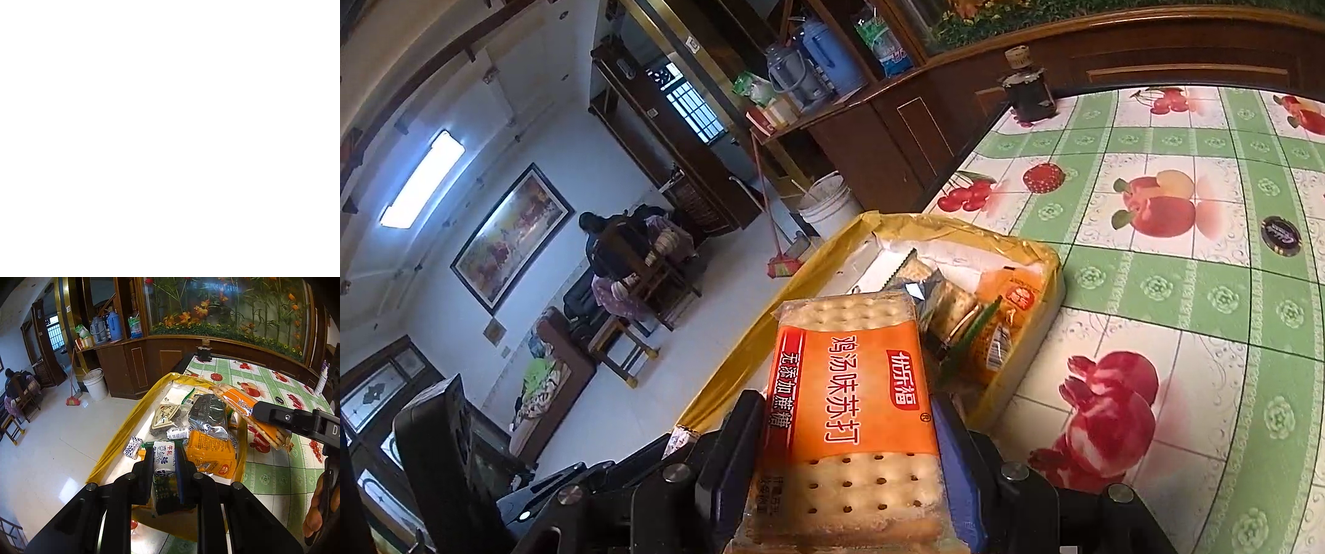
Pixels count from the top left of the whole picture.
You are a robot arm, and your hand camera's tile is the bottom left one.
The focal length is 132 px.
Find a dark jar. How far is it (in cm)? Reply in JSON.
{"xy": [203, 351], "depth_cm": 47.2}
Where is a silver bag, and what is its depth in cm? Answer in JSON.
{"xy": [209, 413], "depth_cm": 19.9}
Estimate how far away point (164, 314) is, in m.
1.007
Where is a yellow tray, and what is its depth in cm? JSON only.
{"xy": [119, 439], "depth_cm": 18.6}
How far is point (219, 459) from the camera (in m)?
0.159
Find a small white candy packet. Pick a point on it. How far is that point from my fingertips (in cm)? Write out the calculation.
Where the fingertips would meet: at (163, 451), depth ≈ 13.1 cm
Small white candy packet: at (163, 455), depth ≈ 11.4 cm
Ahead = object depth - fingertip depth = 11.4 - 13.1 = -1.7 cm
Right of the fingertips ≈ 0.0 cm
Down from the fingertips ≈ 0.0 cm
Straight-line distance = sqrt(ahead^2 + right^2 + down^2) = sqrt((-1.7)^2 + 0.0^2 + 0.0^2) = 1.7 cm
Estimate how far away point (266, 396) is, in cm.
30.8
